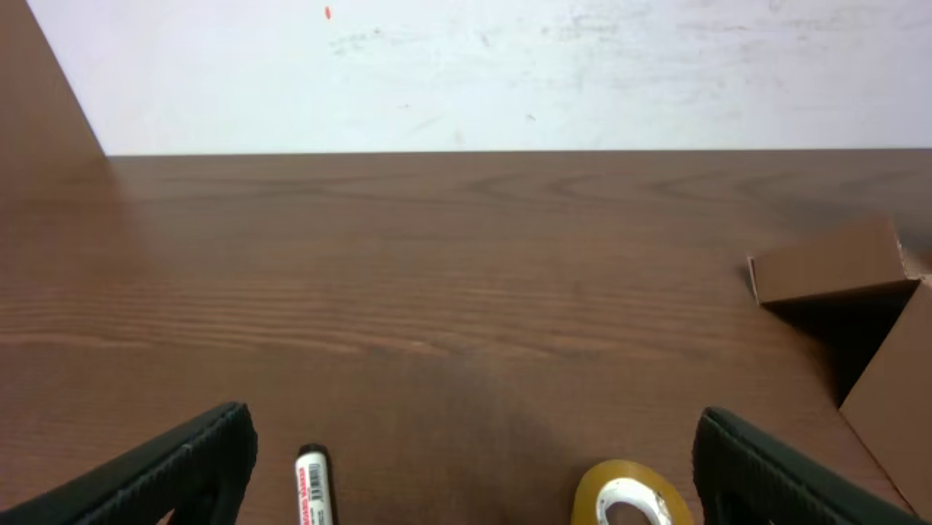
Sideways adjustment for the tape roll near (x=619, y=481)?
Right 0.074 m
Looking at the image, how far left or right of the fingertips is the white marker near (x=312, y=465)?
Left 0.083 m
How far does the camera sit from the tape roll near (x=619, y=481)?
0.232 m
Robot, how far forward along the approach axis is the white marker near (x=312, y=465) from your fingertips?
0.107 m
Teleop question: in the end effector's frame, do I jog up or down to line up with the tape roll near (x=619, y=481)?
Down
